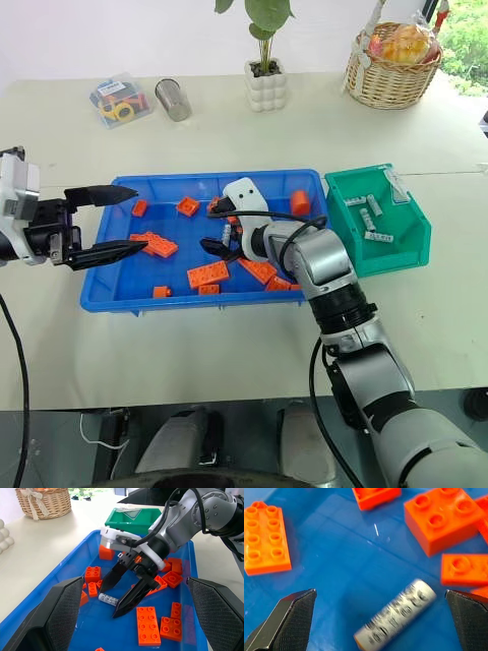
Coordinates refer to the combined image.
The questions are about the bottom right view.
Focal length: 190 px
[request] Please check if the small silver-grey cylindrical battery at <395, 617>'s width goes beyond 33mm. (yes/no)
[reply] No
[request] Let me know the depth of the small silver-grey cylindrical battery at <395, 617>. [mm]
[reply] 98mm
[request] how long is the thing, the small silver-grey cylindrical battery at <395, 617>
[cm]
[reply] 5.0cm
